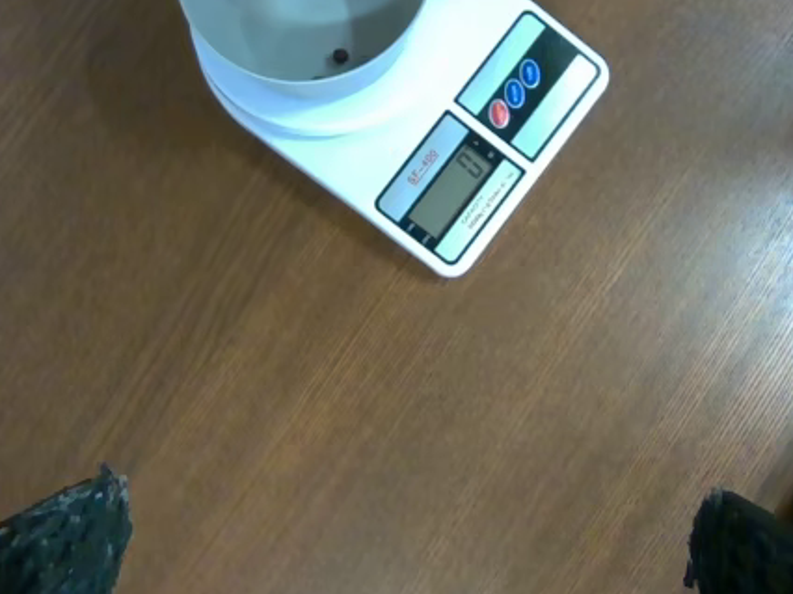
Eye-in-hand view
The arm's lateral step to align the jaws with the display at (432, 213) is 0.7 centimeters right.
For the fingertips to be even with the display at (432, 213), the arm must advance 24.7 centimeters.
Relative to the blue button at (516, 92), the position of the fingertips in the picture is lower.
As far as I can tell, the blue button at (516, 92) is 33.5 centimeters from the camera.
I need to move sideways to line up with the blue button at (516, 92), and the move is 5.4 centimeters right.
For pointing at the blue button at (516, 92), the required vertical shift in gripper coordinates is up.
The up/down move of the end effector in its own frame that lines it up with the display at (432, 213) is 2.8 centimeters down.
